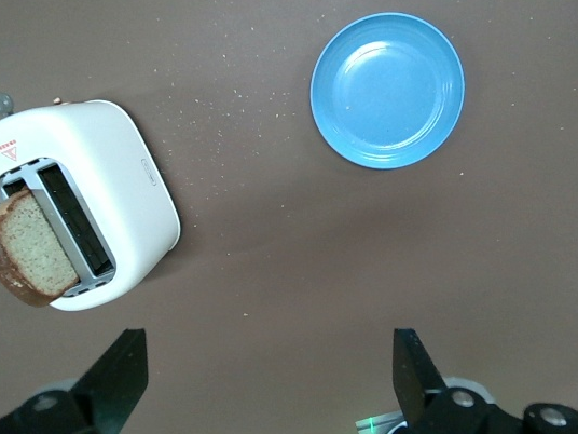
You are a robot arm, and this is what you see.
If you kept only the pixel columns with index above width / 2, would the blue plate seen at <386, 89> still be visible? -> Yes
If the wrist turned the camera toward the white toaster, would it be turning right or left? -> Left
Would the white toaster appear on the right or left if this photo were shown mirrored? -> Right
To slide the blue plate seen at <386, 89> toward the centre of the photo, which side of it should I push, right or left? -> Right
